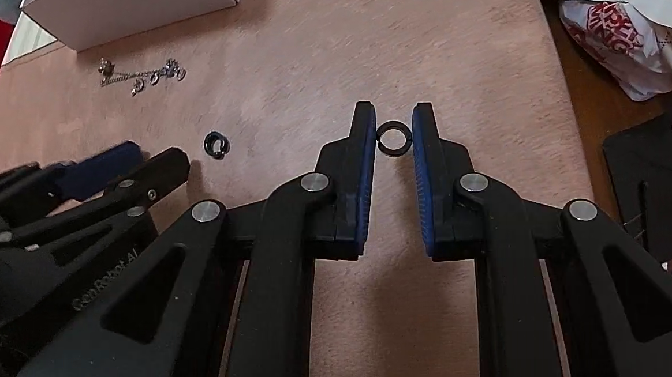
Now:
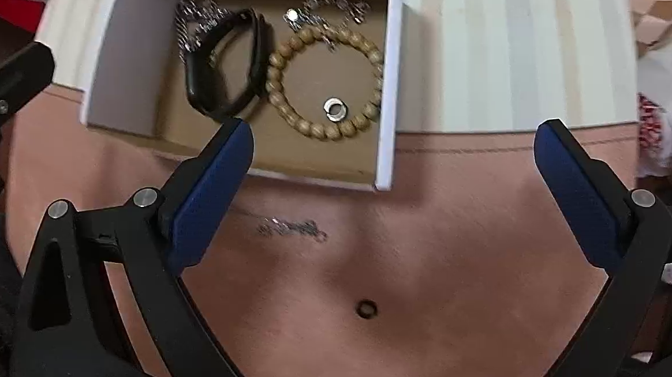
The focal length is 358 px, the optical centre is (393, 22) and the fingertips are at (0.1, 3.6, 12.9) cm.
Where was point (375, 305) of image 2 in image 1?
[221, 137]
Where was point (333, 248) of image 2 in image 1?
[190, 81]
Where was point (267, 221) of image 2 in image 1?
[142, 76]
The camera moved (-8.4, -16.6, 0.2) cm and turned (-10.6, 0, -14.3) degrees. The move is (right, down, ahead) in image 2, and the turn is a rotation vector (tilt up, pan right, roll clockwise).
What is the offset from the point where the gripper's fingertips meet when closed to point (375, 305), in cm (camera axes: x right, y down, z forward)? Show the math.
Match in image 1: (221, 137)
Lens distortion: too large to triangulate
Estimated depth: about 16.7 cm
Right of the camera: about -1.1 cm
Down from the camera: about 17.4 cm
From the fingertips = (right, down, depth) - fingertips = (-1.1, 17.4, 16.7) - (0.1, 3.6, 12.9) = (-1.2, 13.8, 3.8) cm
Would the fingertips close on that exact spot? no
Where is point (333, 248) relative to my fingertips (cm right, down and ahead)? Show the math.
Match in image 1: (190, 81)
Lens distortion: too large to triangulate
Estimated depth: about 18.3 cm
Right of the camera: about -3.6 cm
Down from the camera: about 13.7 cm
From the fingertips = (right, down, depth) - fingertips = (-3.6, 13.7, 18.3) - (0.1, 3.6, 12.9) = (-3.7, 10.1, 5.4) cm
Would the fingertips close on that exact spot? no
